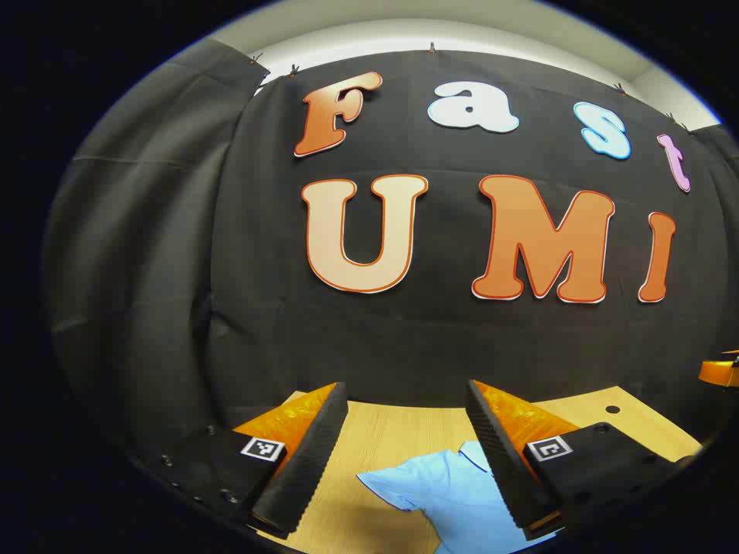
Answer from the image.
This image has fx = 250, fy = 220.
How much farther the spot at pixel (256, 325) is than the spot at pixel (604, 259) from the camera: 31.5cm.
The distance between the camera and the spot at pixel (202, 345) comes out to 56.1cm.
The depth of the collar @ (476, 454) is 37.1cm.
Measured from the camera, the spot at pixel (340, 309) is 63.8cm away.
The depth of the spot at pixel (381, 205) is 56.7cm.
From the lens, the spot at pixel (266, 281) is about 69.6cm away.
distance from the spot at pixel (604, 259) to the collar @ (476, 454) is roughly 58.5cm
